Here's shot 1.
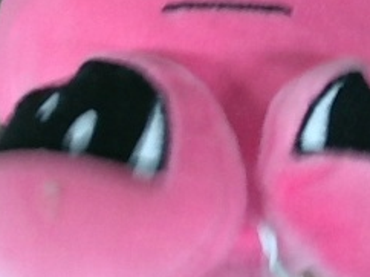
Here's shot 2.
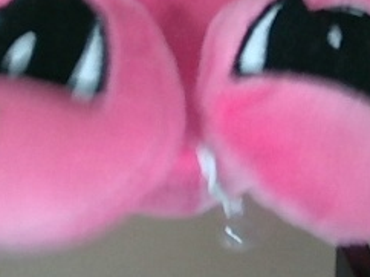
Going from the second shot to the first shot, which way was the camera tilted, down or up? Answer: Up
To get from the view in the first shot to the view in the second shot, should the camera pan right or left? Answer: Right
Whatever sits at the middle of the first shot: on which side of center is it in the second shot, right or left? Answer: Left
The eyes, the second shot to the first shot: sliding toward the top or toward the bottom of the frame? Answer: Toward the bottom
